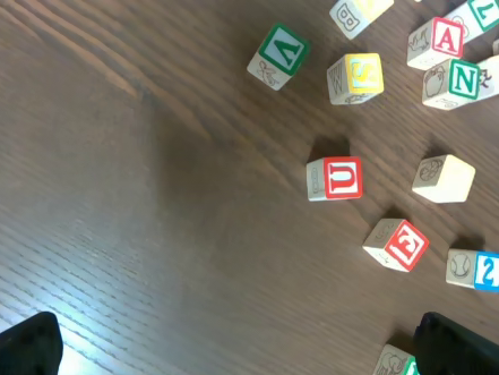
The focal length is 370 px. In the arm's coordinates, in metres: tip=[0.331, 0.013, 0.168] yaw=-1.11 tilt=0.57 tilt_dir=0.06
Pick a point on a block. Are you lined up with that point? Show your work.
Block: at (278, 58)
Where the gripper would land: (172, 265)
Offset right in the image ≈ 0.069 m
Offset up in the image ≈ 0.149 m
Image right, in the arm's axes = (cos(yaw), sin(yaw)) = (cos(-1.11), sin(-1.11)) = (0.445, -0.896)
Image up, in the arm's axes = (-sin(yaw), cos(yaw)) = (0.896, 0.445)
Move = offset right × image right + offset up × image up = 0.069 × (0.445, -0.896) + 0.149 × (0.896, 0.445) = (0.164, 0.004) m
New position = tip + move = (0.331, 0.013) + (0.164, 0.004) = (0.495, 0.017) m
Distance to move = √(0.164² + 0.004²) = 0.164 m
Lined up (within 0.02 m)? 0.164 ≥ 0.02, so no
